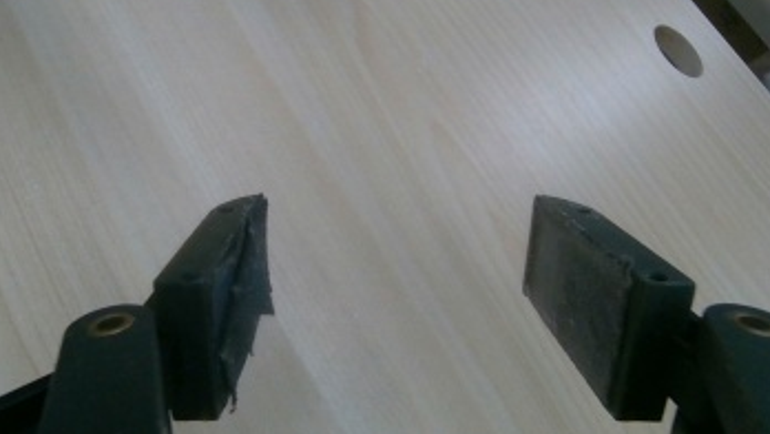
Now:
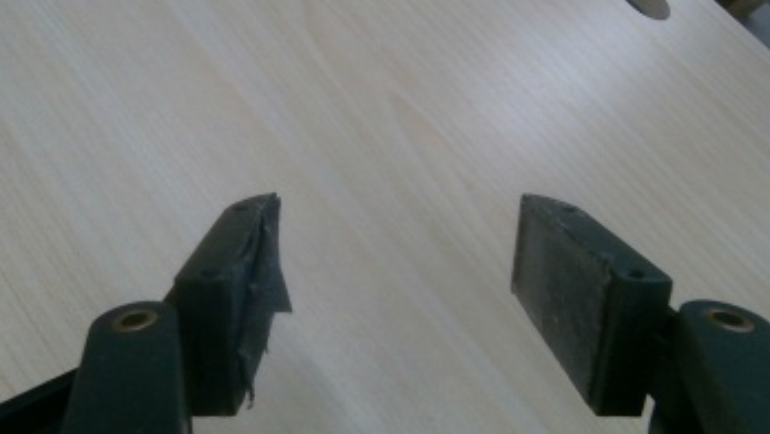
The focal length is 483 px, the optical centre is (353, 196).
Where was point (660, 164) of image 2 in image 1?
[678, 221]
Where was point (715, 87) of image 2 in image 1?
[738, 151]
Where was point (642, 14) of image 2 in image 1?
[677, 70]
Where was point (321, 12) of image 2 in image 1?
[372, 26]
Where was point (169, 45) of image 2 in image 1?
[221, 40]
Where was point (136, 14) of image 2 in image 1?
[192, 5]
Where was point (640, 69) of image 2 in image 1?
[669, 124]
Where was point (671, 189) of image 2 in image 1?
[686, 247]
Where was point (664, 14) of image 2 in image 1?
[697, 72]
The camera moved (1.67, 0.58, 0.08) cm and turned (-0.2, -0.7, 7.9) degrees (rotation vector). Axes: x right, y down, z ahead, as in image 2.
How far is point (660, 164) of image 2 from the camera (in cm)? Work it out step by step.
In image 1: (678, 221)
Lens distortion: small
Corrected for the turn = (678, 221) rotated by (0.2, 0.7, -7.9) degrees = (687, 174)
Disparity in x = 687 - 660 = 27 px
Pixels from centre = 687 - 353 = 334 px
Depth = (focal length * move right - pixels from centre * move ahead) / disparity = (483 * 1.67 - 334 * 0.08) / 27 = (806.61 - 26.72) / 27 = 779.89 / 27 = 28.9 cm
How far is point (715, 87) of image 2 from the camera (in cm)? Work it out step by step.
In image 1: (738, 151)
Lens distortion: small
Corrected for the turn = (738, 151) rotated by (0.2, 0.7, -7.9) degrees = (738, 95)
Disparity in x = 738 - 715 = 23 px
Pixels from centre = 738 - 353 = 385 px
Depth = (focal length * move right - pixels from centre * move ahead) / disparity = (483 * 1.67 - 385 * 0.08) / 23 = (806.61 - 30.8) / 23 = 775.81 / 23 = 33.7 cm
